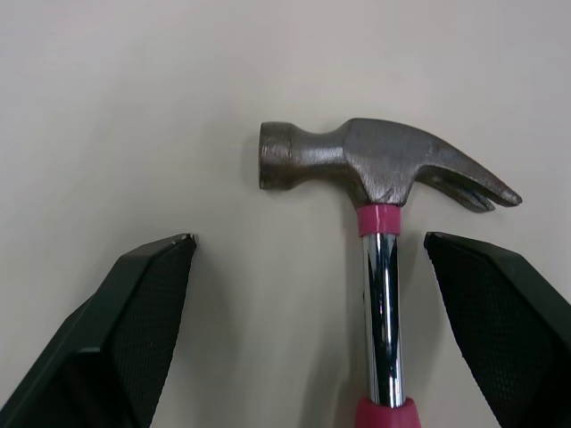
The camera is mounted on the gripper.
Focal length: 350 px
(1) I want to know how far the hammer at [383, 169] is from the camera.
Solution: 4.0 inches.
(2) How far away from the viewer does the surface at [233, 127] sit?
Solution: 4.5 inches.
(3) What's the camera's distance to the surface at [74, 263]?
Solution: 4.1 inches.
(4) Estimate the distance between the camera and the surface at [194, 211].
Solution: 4.3 inches.
